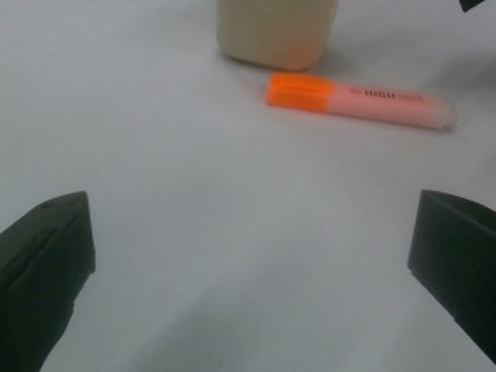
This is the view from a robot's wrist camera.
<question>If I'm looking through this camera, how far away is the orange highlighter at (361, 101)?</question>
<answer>Approximately 23.1 cm</answer>
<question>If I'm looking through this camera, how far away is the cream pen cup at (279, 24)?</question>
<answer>Approximately 24.2 cm</answer>
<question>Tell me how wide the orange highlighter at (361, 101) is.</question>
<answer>Approximately 2.0 cm</answer>
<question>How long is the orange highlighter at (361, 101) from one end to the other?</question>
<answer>Approximately 12.0 cm</answer>
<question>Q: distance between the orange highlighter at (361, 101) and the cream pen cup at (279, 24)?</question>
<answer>Approximately 7.5 cm</answer>
